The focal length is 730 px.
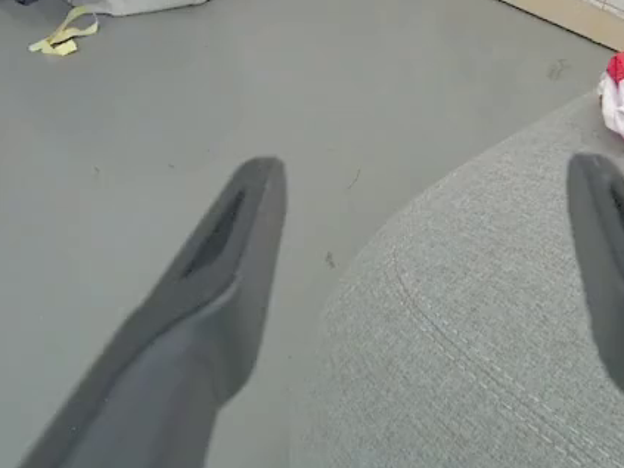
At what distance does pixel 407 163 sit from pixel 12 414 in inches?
21.91

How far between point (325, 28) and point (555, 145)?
3.282ft

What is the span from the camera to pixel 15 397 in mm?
720

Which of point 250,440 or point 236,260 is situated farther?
point 250,440

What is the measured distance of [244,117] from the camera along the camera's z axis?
1090 mm

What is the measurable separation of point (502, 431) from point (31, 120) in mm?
968

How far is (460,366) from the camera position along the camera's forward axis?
1.020 feet

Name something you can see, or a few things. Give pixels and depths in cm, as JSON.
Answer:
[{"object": "bag", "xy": [130, 0], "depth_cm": 130.4}]

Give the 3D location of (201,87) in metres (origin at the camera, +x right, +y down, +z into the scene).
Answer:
(-0.178, -0.239, 1.164)

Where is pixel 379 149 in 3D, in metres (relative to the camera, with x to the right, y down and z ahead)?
(0.097, -0.122, 1.016)

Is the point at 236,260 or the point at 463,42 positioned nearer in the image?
the point at 236,260

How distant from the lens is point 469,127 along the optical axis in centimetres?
106.2

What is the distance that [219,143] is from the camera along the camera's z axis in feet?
3.388

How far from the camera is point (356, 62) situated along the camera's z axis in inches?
48.27

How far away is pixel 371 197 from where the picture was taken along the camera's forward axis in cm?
93.7

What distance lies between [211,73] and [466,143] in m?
0.452

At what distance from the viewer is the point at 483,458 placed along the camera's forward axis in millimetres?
294

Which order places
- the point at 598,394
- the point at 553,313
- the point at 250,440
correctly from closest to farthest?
the point at 598,394 → the point at 553,313 → the point at 250,440
